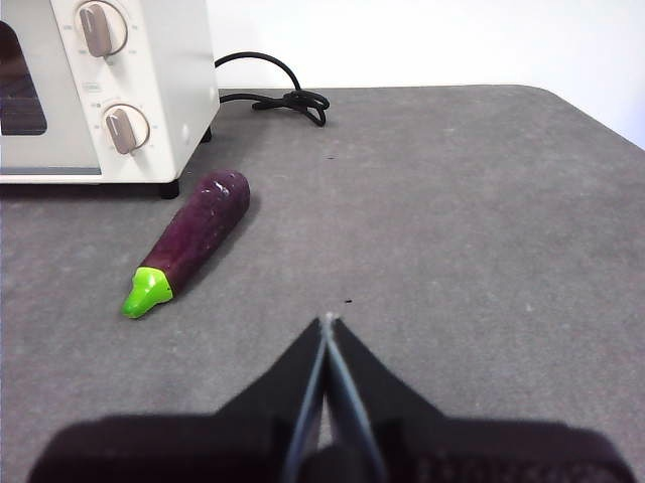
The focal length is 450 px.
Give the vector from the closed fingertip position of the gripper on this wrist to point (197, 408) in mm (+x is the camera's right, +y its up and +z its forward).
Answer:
(-72, -65, 111)

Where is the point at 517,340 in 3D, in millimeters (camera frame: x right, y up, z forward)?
(118, -64, 289)

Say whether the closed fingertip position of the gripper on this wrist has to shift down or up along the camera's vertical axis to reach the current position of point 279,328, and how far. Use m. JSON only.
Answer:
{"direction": "down", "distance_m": 0.032}

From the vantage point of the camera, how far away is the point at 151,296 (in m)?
0.297

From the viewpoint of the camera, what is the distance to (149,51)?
344mm

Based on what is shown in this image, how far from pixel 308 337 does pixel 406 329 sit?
19.4cm

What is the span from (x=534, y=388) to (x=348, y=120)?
1.498ft

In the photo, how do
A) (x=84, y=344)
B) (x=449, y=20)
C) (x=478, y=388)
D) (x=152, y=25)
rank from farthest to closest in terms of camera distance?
(x=449, y=20), (x=152, y=25), (x=84, y=344), (x=478, y=388)

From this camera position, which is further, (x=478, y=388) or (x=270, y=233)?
(x=270, y=233)

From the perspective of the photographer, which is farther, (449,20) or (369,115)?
(449,20)

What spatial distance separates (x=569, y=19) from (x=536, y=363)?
64.4 centimetres

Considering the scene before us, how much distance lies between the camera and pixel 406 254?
366 millimetres

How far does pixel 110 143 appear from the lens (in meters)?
0.378

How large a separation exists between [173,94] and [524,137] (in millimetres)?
422

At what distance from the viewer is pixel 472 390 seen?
0.842 ft

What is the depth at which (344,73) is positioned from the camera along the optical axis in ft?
2.451

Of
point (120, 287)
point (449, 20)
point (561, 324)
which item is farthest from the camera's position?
point (449, 20)

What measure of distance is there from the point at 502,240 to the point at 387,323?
0.477 feet

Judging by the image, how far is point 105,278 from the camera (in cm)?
33.4

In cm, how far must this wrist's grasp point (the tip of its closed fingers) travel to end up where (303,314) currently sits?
17.5

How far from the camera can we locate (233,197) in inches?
14.73

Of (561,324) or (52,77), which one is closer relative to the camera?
(561,324)

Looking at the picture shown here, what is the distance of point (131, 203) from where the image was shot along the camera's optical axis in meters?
0.424

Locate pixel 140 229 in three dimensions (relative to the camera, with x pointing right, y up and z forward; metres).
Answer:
(-0.162, 0.009, 0.388)

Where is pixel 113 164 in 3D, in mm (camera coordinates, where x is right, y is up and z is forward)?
(-185, 65, 389)

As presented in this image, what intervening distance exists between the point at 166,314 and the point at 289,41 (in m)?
0.553

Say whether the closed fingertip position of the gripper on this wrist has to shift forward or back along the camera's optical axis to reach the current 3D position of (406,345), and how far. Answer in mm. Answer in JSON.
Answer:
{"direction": "forward", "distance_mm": 150}
